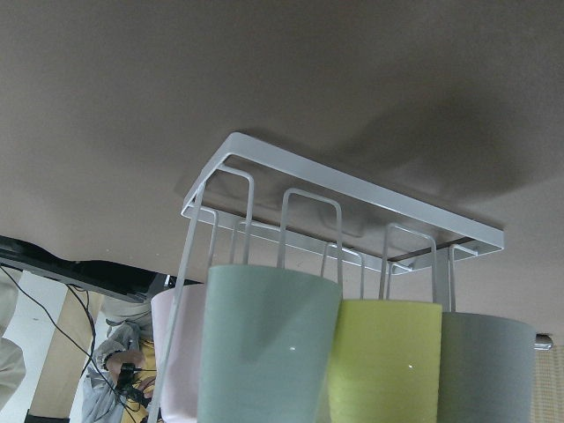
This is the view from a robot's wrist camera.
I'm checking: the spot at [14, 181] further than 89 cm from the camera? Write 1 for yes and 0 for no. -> 0
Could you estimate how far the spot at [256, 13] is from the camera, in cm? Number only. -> 16.0
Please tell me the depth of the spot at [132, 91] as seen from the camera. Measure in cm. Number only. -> 21.6
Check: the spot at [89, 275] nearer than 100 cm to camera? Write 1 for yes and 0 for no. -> 1
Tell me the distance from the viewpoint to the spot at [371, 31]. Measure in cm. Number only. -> 16.0
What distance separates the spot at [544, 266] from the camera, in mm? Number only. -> 377
